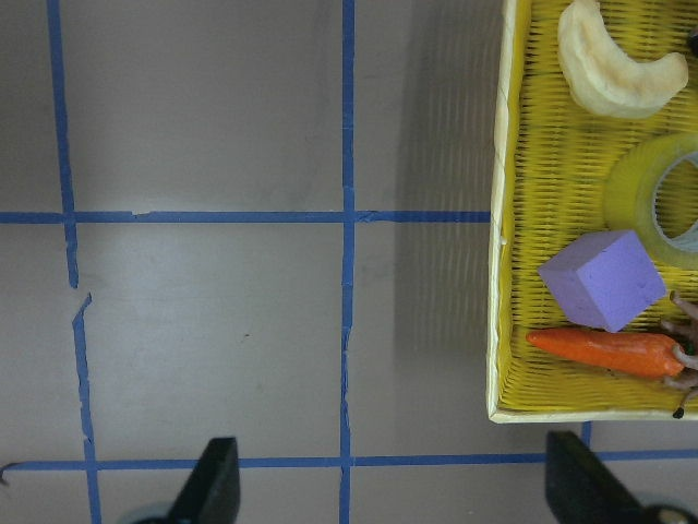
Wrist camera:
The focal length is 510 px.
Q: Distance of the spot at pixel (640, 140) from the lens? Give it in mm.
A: 446 mm
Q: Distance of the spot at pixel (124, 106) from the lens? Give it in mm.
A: 427 mm
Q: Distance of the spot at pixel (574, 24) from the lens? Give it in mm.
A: 393 mm
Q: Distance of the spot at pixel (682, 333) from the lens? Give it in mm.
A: 458 mm
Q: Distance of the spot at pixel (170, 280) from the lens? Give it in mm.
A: 456 mm
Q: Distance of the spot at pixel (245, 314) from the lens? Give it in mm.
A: 464 mm
